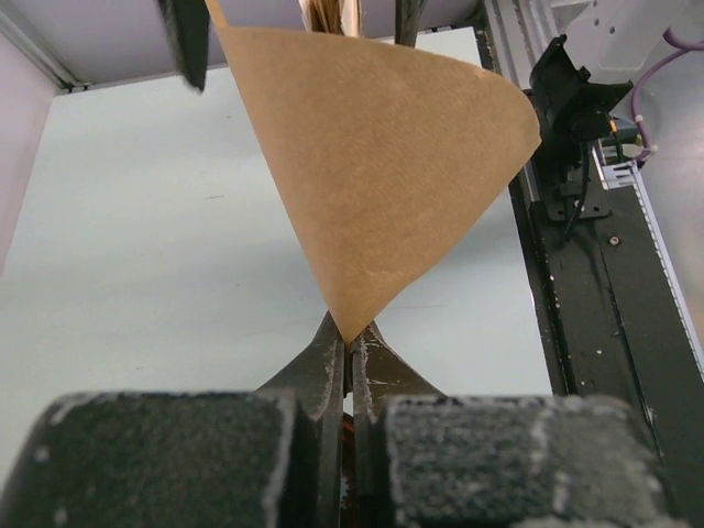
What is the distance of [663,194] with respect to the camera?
0.500m

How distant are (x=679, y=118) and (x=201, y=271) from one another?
635mm

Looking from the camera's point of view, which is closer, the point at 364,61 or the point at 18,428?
the point at 364,61

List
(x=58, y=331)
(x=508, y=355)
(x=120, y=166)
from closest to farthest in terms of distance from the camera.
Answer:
(x=508, y=355) → (x=58, y=331) → (x=120, y=166)

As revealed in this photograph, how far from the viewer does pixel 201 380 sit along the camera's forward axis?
495 millimetres

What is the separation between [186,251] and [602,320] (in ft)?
1.657

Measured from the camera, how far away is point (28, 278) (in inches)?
23.08

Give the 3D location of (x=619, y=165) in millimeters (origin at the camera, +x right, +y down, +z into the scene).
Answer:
(323, -124, 520)

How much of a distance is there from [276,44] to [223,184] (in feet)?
1.812

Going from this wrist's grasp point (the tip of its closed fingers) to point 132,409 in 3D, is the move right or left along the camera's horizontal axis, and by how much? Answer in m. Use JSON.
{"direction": "left", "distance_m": 0.016}

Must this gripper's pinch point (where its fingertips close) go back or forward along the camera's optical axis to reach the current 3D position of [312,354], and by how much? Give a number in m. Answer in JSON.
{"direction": "back", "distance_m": 0.047}

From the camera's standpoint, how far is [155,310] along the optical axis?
539mm

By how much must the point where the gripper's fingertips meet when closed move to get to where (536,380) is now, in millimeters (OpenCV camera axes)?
(189, 99, 294)

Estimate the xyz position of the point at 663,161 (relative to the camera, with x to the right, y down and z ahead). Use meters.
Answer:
(0.374, -0.129, 0.516)

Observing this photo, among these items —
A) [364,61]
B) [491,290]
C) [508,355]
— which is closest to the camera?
[364,61]

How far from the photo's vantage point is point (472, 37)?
639mm

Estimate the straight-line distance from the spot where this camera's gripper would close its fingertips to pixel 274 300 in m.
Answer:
0.385

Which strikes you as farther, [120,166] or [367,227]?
[120,166]

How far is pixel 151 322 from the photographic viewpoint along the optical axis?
533 millimetres

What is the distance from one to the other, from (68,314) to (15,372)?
90 millimetres

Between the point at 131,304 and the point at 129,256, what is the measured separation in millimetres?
70

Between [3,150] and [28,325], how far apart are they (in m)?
0.280

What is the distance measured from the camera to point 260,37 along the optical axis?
8.3cm

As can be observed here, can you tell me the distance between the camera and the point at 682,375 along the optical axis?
421 mm

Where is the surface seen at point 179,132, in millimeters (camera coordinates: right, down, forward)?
(-268, -206, 652)

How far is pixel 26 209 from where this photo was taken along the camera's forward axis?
63.6 cm

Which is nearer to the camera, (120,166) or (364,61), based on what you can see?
(364,61)
